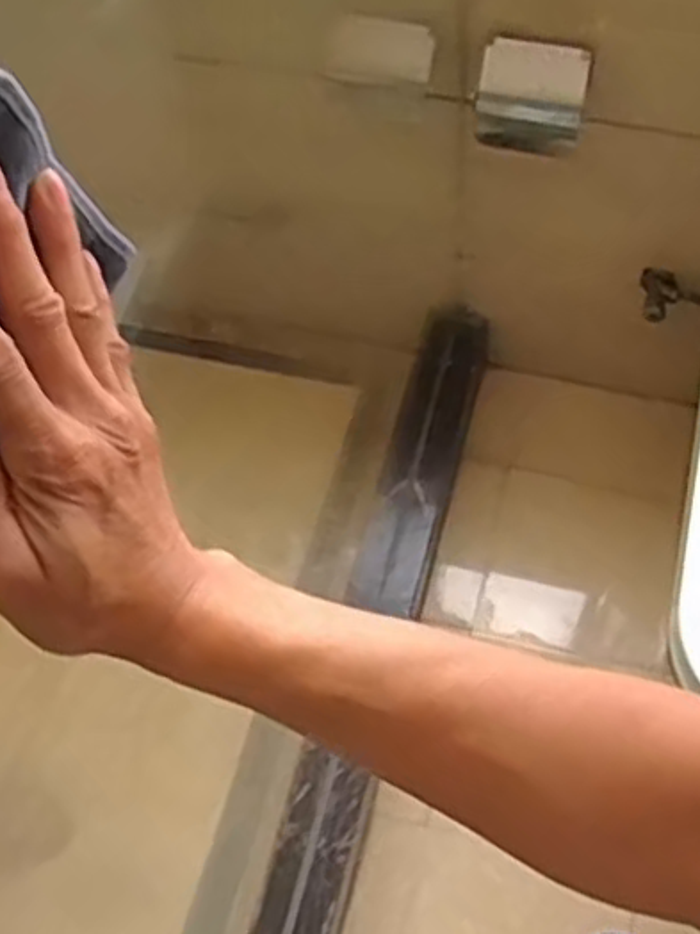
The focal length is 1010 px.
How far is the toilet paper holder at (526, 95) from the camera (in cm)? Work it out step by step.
Edge pixels: (540, 40), (521, 151)
Actual span ≈ 13.5 cm
Span in the image = √((540 − 521)² + (151 − 40)²) = 113 px
Depth = focal length × actual span ÷ span in the image = 1010 × 13.5 ÷ 113 = 120.7 cm
